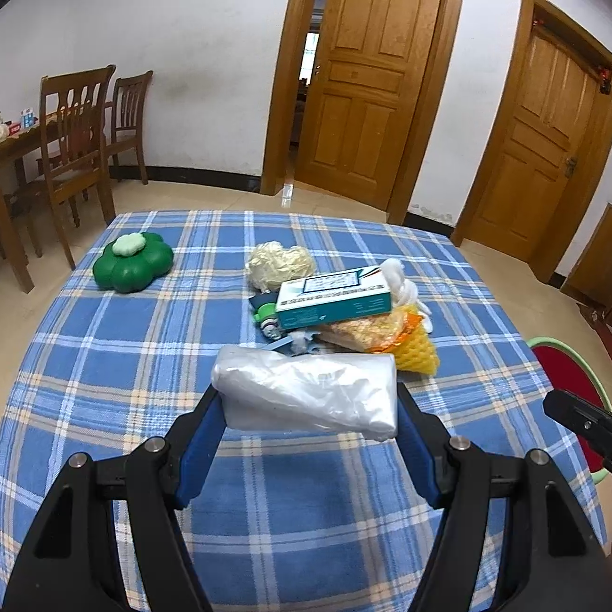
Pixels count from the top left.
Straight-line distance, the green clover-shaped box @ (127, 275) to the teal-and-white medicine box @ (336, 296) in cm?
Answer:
20.7 centimeters
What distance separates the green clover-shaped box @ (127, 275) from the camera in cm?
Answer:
24.7 centimeters
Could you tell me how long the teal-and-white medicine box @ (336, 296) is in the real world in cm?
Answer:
8.8 centimeters
